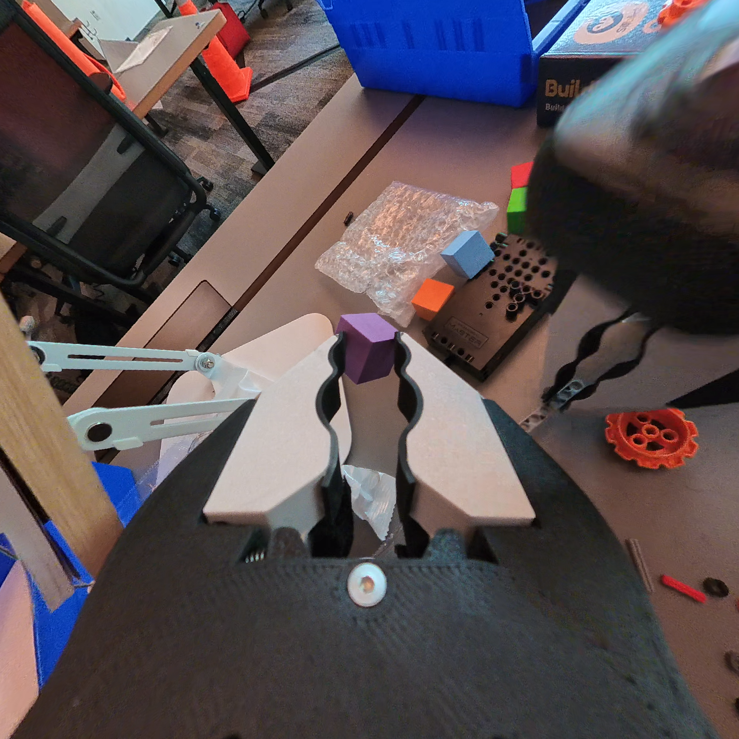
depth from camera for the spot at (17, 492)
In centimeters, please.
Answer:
I'd say 6.6cm.
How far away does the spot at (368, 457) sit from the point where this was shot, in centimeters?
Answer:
24.9cm from the camera.
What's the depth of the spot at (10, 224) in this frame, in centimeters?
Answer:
Around 86.9cm.
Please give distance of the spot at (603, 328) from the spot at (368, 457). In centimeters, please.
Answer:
My estimate is 17.6cm.
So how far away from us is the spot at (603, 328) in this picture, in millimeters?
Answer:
It's 146mm away.
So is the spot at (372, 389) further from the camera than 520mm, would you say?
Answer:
no
